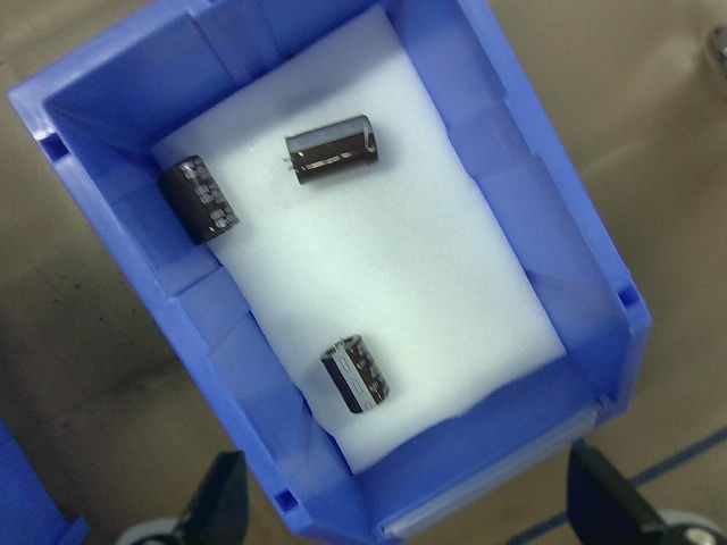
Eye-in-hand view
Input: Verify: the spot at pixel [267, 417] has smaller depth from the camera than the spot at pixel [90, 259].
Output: Yes
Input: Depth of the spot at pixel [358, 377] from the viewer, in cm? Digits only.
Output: 32.7
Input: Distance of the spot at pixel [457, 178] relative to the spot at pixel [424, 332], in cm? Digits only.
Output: 10.2
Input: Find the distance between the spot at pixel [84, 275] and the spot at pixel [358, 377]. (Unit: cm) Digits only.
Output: 19.3
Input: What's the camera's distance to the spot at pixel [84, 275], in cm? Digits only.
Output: 34.6
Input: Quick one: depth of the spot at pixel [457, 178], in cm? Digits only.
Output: 33.2
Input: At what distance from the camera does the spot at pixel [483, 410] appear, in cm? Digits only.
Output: 33.9
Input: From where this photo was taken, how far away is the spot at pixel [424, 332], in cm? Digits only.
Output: 34.7
